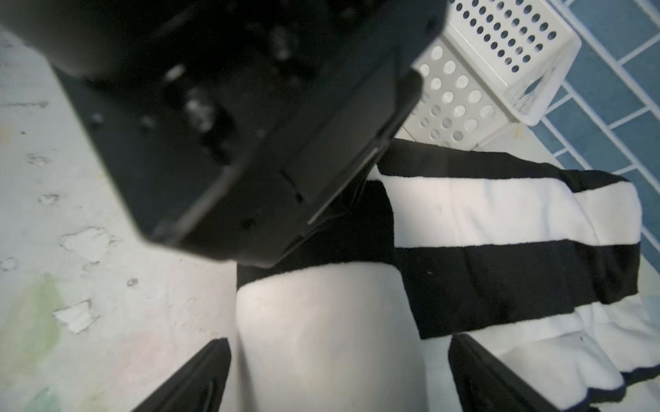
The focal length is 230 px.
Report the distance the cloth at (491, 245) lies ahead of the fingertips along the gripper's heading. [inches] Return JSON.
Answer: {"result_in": 4.1}
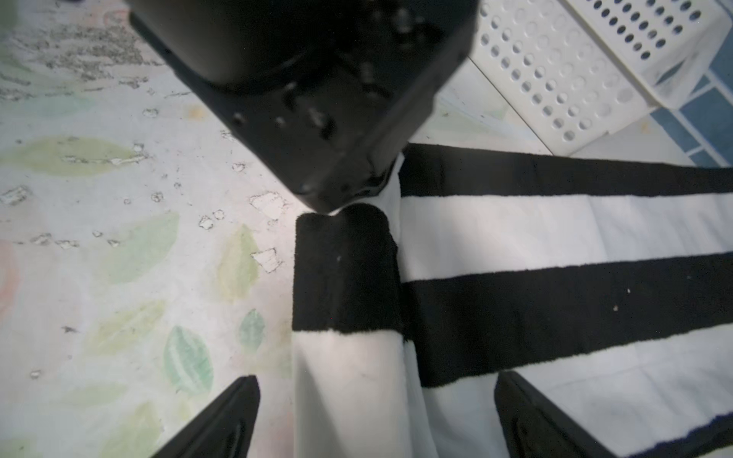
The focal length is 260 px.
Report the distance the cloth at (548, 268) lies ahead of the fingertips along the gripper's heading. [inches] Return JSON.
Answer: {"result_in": 4.5}
